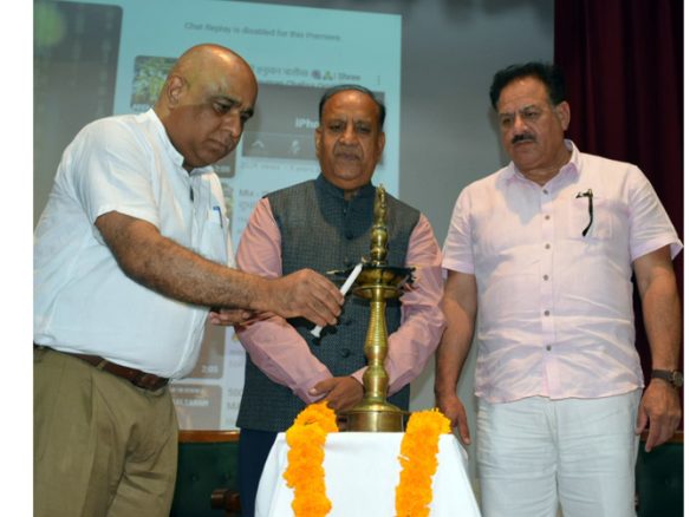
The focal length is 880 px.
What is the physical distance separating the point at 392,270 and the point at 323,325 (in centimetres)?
24

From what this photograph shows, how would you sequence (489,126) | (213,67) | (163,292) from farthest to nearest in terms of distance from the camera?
(489,126) → (213,67) → (163,292)

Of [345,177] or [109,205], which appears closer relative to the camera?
[109,205]

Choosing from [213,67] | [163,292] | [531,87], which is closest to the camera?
[163,292]

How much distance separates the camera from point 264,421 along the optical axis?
2695 millimetres

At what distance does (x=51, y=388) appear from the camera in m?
2.21

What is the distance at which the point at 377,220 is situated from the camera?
237 cm

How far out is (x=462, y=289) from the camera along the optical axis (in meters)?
3.07

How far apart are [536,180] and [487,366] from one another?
678 millimetres

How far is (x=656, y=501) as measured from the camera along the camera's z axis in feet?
13.7

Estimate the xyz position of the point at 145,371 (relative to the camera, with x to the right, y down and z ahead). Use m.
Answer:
(-0.53, 0.30, 2.34)

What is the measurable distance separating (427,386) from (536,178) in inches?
76.0

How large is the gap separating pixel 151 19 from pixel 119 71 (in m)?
0.33

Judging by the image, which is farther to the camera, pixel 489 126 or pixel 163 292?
pixel 489 126

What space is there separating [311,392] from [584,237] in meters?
1.04

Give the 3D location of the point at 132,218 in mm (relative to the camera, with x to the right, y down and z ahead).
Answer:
(-519, -97, 2160)

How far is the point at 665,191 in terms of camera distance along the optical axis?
4756 mm

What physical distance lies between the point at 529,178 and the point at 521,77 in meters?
0.36

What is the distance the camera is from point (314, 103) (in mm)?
4718

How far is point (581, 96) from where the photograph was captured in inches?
194

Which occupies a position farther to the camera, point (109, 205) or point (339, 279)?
point (339, 279)

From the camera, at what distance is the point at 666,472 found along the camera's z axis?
4220mm

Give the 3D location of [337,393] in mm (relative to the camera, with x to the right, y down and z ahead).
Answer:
(-22, 393, 2555)
